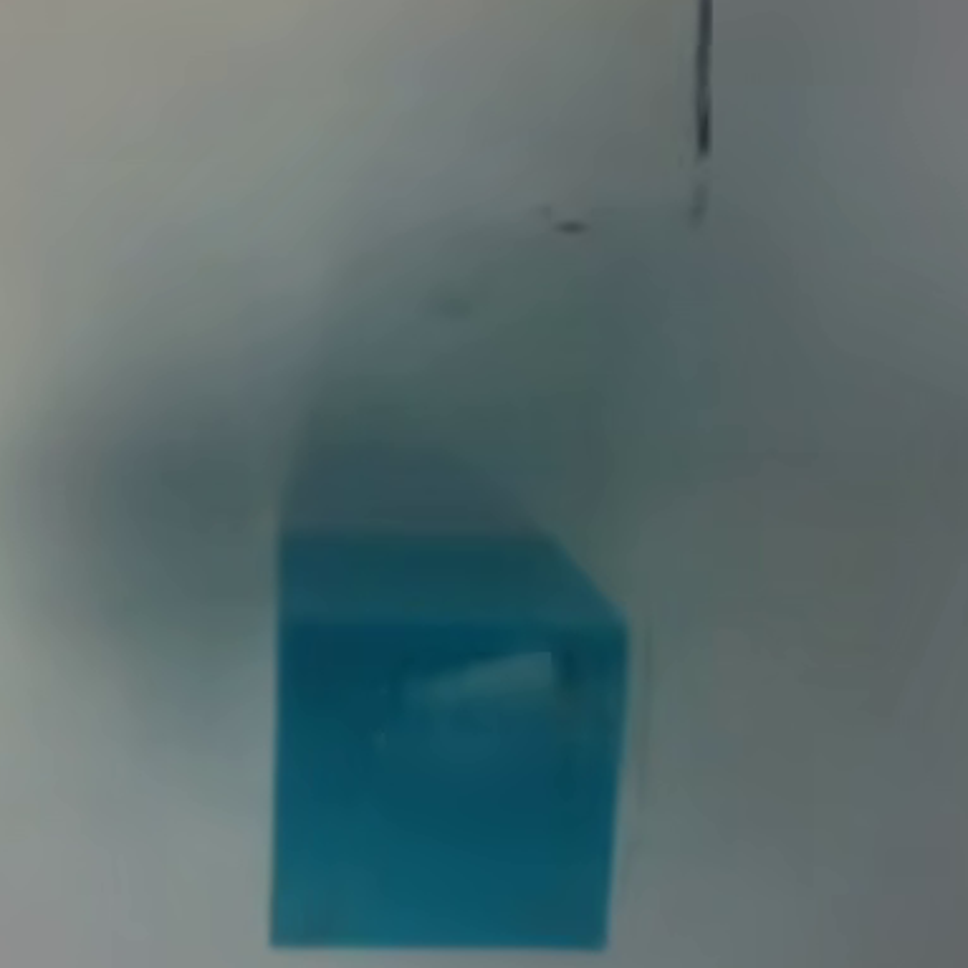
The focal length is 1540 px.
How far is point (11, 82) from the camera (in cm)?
19.5
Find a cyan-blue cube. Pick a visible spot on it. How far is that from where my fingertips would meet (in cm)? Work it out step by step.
Where the fingertips would meet: pixel (426, 916), depth ≈ 12.0 cm
Cyan-blue cube: pixel (448, 663), depth ≈ 17.2 cm
Forward = object depth - fingertip depth = 17.2 - 12.0 = 5.2 cm
Right of the fingertips ≈ 0.4 cm
Down from the fingertips ≈ -1.5 cm
Straight-line distance = sqrt(forward^2 + right^2 + down^2) = sqrt(5.2^2 + 0.4^2 + (-1.5)^2) = 5.4 cm
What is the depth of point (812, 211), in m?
0.207
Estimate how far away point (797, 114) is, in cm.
20.4
